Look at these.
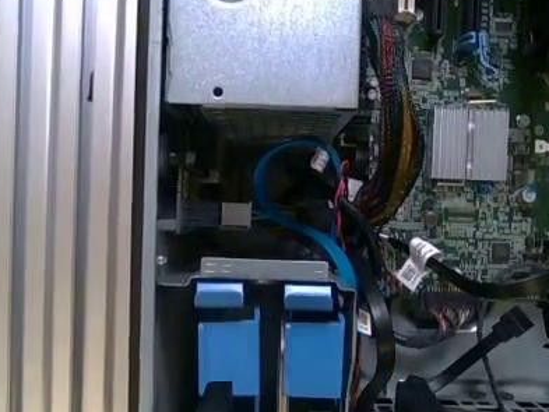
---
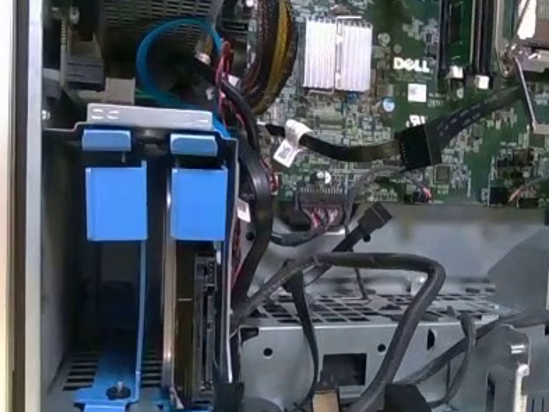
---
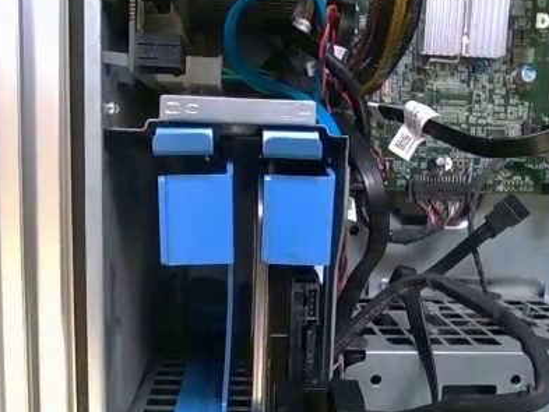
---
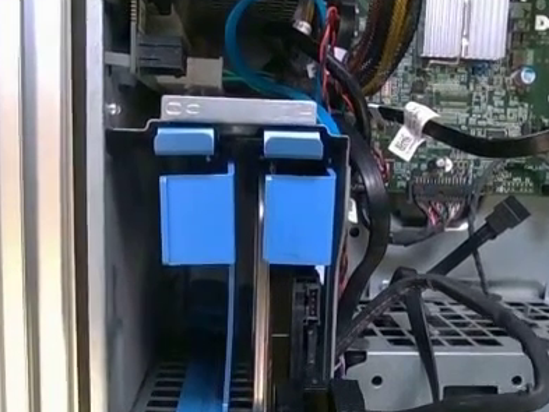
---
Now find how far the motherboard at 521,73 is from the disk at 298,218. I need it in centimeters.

19.6 centimetres or so.

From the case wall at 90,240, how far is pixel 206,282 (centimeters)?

Straight line: 17.3 centimetres.

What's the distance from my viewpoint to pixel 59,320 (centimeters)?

Roughly 31.5 centimetres.

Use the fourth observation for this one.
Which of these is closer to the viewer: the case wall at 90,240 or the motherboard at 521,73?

The case wall is nearer the lens.

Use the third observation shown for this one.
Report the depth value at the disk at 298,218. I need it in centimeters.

Estimated at 16.0 centimetres.

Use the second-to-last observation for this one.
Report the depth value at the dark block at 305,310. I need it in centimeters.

Roughly 16.8 centimetres from the viewpoint.

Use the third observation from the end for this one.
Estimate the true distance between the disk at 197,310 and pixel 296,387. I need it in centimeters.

~9.0 centimetres

